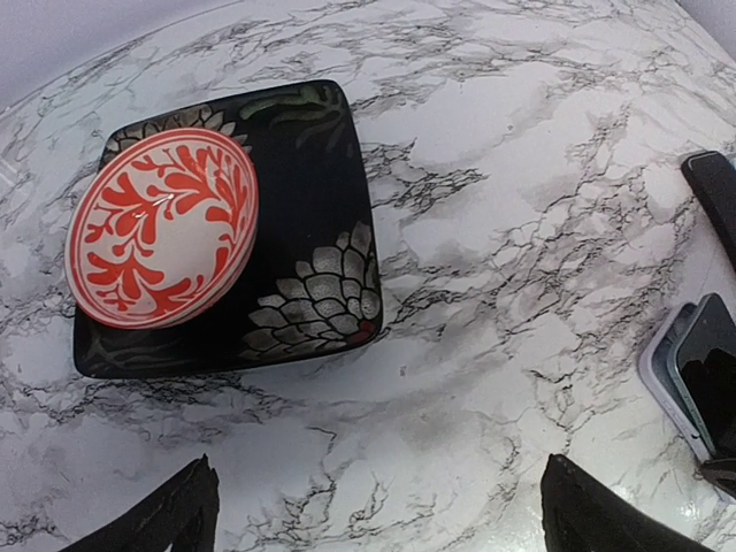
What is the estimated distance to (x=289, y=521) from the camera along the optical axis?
181 millimetres

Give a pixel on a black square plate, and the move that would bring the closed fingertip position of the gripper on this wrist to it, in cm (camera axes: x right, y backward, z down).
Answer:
[312, 277], offset (-3.6, -12.4, -5.6)

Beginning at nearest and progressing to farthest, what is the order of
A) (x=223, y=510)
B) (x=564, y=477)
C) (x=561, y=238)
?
1. (x=564, y=477)
2. (x=223, y=510)
3. (x=561, y=238)

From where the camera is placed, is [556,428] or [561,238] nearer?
[556,428]

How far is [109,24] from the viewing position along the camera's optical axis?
318mm

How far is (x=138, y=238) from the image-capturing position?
8.09 inches

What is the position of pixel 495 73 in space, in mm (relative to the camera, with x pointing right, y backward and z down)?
(104, -294, -184)

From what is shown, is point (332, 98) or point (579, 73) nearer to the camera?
point (332, 98)

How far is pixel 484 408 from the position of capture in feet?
0.67

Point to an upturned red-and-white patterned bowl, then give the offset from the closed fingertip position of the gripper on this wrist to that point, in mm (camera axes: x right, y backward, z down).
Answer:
[162,230], offset (-131, -119, -86)

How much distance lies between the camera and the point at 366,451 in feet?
0.64

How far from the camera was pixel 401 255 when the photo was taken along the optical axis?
0.23 m

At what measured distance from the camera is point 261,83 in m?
0.29

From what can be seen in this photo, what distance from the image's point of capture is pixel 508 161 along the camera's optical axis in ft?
0.85

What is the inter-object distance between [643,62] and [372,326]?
429 mm

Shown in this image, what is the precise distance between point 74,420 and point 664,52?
69.5 centimetres

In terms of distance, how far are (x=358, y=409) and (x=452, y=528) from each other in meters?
0.09

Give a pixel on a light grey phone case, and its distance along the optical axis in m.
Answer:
(658,368), 0.201 m

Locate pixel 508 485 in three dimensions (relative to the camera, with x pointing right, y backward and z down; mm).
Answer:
(74, -187, 112)

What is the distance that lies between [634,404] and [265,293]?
0.24 m
